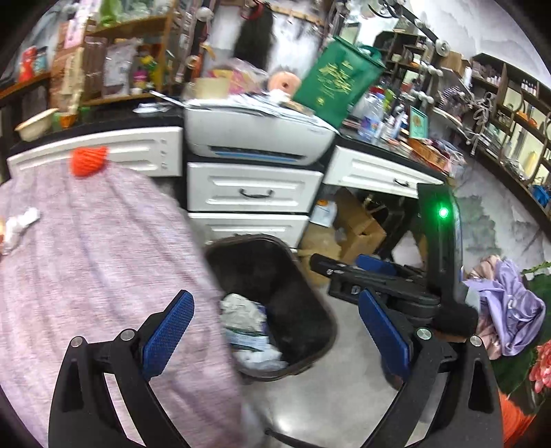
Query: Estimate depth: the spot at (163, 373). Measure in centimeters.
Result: 11.3
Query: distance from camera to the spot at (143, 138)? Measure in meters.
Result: 0.437
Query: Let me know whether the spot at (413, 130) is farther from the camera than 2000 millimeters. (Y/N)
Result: N
